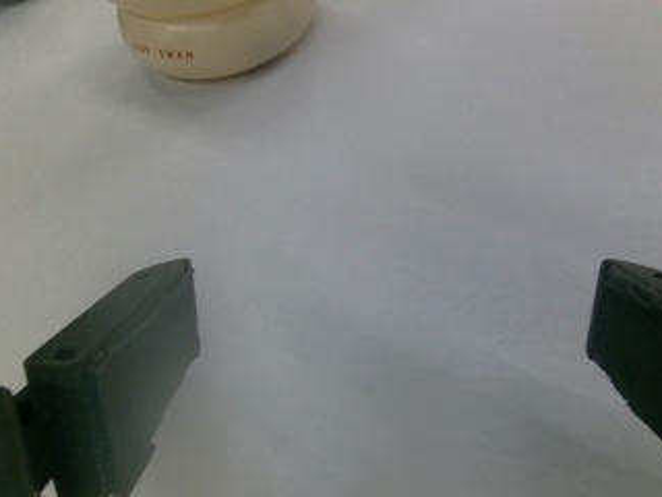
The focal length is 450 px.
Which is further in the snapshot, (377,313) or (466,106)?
(466,106)

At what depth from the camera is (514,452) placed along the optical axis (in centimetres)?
11.2

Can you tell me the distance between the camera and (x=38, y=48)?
0.913ft

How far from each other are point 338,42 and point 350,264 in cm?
13.5

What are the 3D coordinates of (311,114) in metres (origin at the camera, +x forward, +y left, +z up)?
(0.201, 0.009, 0.059)

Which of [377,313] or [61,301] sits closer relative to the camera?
[377,313]

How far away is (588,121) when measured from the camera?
0.17 m

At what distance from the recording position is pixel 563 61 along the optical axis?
194mm

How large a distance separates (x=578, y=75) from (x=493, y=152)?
60 millimetres

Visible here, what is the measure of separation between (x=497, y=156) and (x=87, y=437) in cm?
15.6

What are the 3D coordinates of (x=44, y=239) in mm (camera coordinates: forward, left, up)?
(184, 114, 4)

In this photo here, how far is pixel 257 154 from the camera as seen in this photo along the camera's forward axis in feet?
0.63

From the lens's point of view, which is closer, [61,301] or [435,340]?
[435,340]

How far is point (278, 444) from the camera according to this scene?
4.87 inches

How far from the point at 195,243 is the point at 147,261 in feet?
0.06

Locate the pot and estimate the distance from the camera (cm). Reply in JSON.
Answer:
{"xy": [214, 40], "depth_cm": 20.3}

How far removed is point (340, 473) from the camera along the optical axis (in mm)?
117

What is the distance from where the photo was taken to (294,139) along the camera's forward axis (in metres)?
0.19
